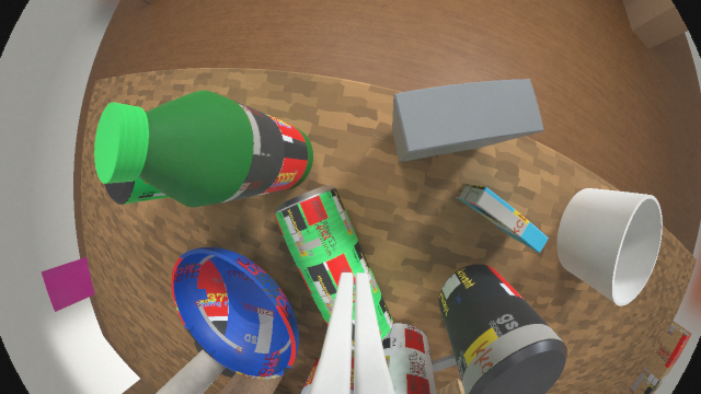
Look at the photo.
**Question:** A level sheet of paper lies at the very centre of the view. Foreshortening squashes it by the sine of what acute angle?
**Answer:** 79 degrees

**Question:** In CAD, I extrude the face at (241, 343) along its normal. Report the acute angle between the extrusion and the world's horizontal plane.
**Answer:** 45 degrees

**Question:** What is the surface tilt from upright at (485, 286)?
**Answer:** 0 degrees

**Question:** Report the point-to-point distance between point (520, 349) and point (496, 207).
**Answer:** 9.0cm

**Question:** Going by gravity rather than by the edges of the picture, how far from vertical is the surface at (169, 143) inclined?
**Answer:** 28 degrees

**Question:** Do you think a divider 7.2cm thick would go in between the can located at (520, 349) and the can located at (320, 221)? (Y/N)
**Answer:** N

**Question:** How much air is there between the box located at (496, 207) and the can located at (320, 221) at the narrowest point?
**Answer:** 8.7cm

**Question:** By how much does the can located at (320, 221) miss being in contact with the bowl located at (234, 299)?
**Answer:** 2.4cm

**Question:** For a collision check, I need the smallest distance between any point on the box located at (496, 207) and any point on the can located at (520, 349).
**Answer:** 3.3cm

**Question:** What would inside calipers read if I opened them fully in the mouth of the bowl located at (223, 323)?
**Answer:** 14.6cm

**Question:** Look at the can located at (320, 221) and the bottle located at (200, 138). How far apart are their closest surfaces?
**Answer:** 1.1cm

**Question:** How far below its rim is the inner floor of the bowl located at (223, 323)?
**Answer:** 5.1cm

